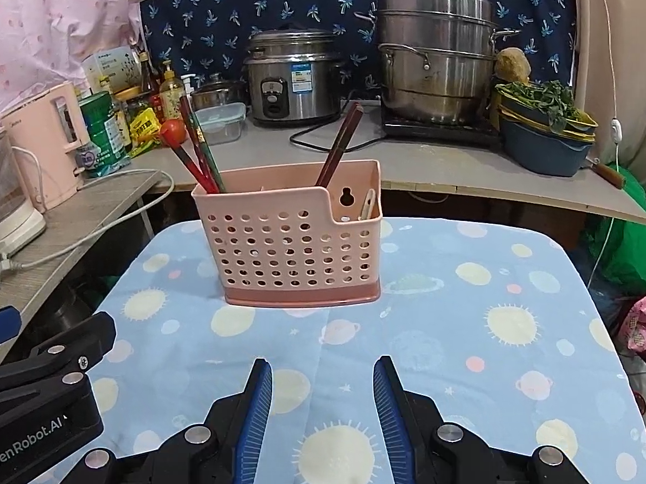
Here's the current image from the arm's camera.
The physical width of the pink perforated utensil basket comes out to 180 mm.
